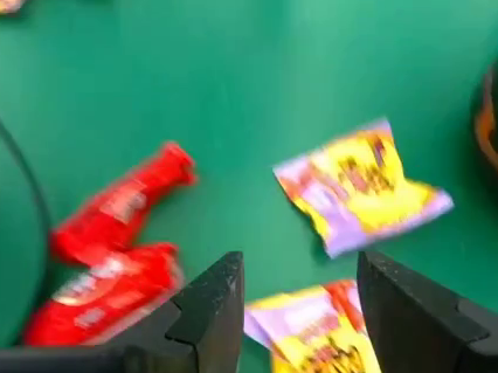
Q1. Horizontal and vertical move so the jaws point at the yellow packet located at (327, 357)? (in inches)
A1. right 0.8 inches, down 2.9 inches

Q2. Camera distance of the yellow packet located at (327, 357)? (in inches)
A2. ~7.1 inches

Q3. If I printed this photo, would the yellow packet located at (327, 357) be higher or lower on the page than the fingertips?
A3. lower

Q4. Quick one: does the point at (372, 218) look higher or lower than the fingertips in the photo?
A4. higher

